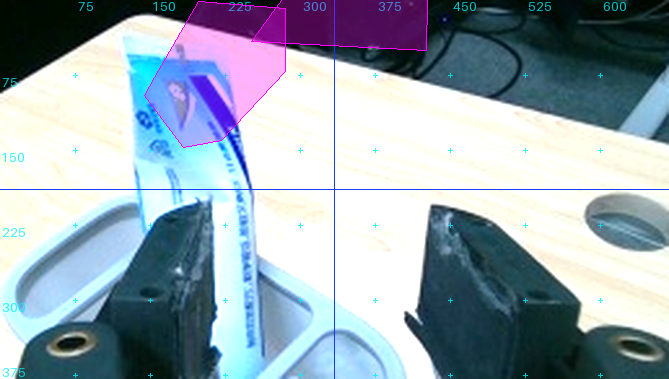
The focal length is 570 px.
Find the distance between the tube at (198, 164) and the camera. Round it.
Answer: 18 centimetres.
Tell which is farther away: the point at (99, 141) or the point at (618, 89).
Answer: The point at (618, 89).
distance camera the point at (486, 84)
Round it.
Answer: 163 centimetres.
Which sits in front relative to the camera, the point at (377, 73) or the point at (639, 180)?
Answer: The point at (639, 180).
